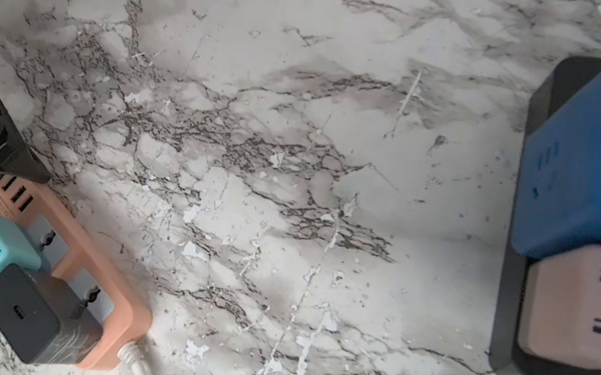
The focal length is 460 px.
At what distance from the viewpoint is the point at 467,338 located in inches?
10.91

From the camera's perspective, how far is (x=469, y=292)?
28.5 centimetres

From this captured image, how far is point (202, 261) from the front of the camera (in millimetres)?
292

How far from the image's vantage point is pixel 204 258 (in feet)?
0.96

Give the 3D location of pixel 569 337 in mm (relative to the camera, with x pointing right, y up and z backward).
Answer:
(98, -55, -208)

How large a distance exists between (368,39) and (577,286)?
19.1 cm

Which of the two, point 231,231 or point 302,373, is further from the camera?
point 231,231

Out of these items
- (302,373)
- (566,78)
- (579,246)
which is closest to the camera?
(579,246)

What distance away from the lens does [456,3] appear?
1.133 feet

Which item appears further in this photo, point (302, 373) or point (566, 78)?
point (566, 78)

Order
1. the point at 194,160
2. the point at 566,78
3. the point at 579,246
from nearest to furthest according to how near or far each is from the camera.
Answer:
the point at 579,246 → the point at 566,78 → the point at 194,160

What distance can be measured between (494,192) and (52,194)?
27.0cm

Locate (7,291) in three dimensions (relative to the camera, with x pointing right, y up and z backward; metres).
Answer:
(-0.145, -0.048, -0.197)

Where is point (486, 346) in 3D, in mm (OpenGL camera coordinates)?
(94, -81, -276)

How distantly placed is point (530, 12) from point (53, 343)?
1.096 ft

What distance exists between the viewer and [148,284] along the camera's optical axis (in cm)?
28.7

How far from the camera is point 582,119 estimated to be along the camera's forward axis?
8.97 inches

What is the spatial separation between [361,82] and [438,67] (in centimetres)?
4.5

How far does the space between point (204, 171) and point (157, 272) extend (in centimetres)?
7.2

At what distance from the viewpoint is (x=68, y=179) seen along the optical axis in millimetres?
312

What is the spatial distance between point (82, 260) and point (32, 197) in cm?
5.5

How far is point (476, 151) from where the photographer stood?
12.28 inches

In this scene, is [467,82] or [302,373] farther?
[467,82]
